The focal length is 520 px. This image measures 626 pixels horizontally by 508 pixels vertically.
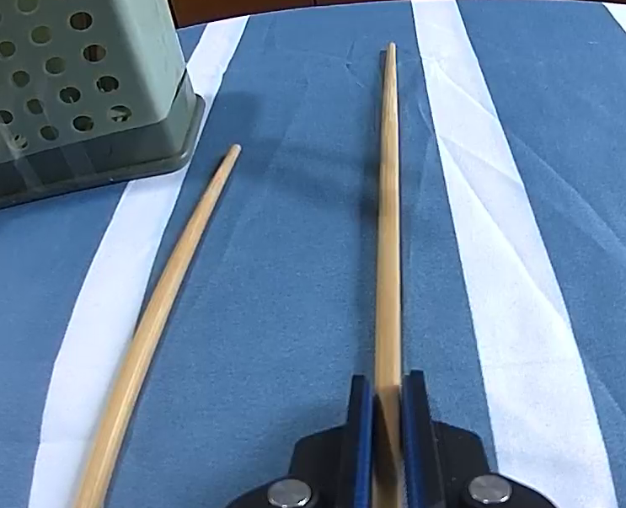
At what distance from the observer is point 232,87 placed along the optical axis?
25.0cm

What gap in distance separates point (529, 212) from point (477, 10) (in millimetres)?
178

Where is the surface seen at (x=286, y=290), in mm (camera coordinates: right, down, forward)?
(-8, 11, 159)

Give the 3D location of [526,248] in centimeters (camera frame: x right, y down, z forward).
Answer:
(6.7, -0.2, 15.3)

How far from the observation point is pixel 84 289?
0.573ft

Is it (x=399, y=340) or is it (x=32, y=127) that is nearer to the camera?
(x=399, y=340)

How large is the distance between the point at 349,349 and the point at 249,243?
55 millimetres

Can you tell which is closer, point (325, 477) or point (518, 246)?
point (325, 477)

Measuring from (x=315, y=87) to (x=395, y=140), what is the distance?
62 mm

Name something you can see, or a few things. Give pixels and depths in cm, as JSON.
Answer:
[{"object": "holder", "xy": [26, 54], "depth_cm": 16.6}, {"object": "loose chopstick", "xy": [145, 339], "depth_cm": 15.0}]

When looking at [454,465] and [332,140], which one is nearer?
[454,465]

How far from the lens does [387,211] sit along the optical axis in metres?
0.170

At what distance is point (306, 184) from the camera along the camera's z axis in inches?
7.48

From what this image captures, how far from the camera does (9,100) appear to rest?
181 mm

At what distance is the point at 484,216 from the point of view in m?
0.166

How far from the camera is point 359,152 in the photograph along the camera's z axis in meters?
0.198

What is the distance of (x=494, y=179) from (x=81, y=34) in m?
0.160

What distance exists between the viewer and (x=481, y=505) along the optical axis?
0.232ft
